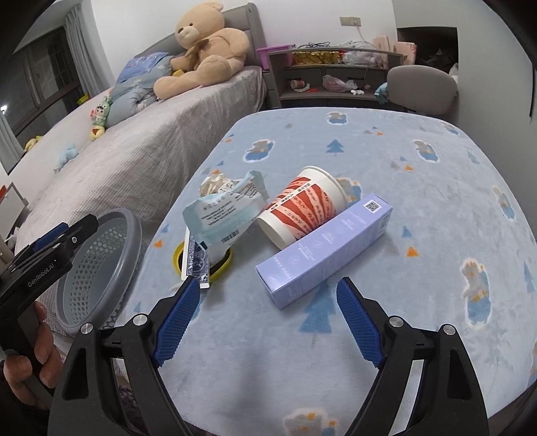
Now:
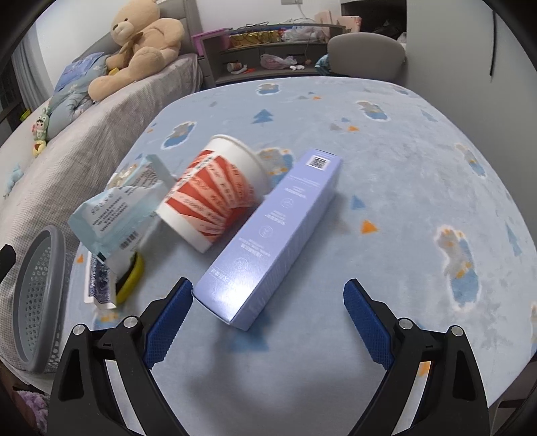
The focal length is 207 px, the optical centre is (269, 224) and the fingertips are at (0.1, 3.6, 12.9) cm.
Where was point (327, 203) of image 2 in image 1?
[376, 233]
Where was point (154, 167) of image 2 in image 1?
[255, 181]
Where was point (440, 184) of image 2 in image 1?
[472, 224]
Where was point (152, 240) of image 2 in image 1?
[241, 239]
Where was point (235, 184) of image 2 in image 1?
[325, 207]
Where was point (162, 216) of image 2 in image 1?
[268, 222]
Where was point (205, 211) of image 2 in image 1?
[302, 224]
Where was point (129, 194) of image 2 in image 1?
[237, 199]
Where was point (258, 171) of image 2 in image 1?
[342, 200]
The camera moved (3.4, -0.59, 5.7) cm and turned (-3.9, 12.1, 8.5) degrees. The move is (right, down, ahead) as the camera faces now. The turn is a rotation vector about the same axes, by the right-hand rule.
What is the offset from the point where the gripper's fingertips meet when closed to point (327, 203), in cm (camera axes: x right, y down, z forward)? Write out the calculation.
Match in image 1: (376, 233)
Lens distortion: too large to triangulate
Depth by eye ~ 17.2 cm
Right of the camera ~ 5.0 cm
Down from the camera ~ -1.9 cm
From the fingertips = (right, down, depth) - fingertips = (5.0, -1.9, 17.2) - (0.1, 3.6, 12.9) = (4.9, -5.5, 4.3) cm
Would the fingertips close on that exact spot? no
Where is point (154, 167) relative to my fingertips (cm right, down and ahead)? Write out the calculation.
Match in image 1: (255, 181)
Lens distortion: too large to triangulate
Depth by eye ~ 16.1 cm
Right of the camera ~ -10.4 cm
Down from the camera ~ -5.2 cm
From the fingertips = (right, down, depth) - fingertips = (-10.4, -5.2, 16.1) - (0.1, 3.6, 12.9) = (-10.5, -8.8, 3.2) cm
Would the fingertips close on that exact spot? no
